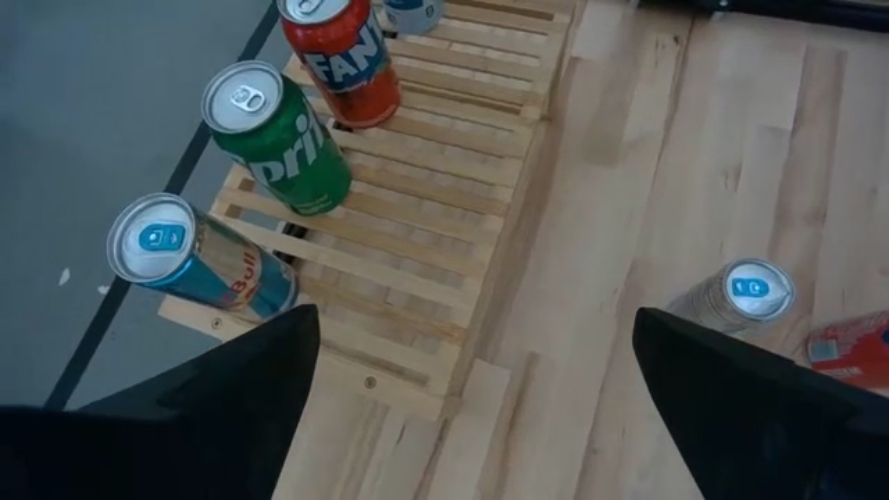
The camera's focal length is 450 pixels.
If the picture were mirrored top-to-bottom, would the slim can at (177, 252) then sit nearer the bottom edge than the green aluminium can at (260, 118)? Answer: no
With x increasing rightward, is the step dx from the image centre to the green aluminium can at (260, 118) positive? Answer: no
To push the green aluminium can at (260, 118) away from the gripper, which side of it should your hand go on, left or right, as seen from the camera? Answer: right
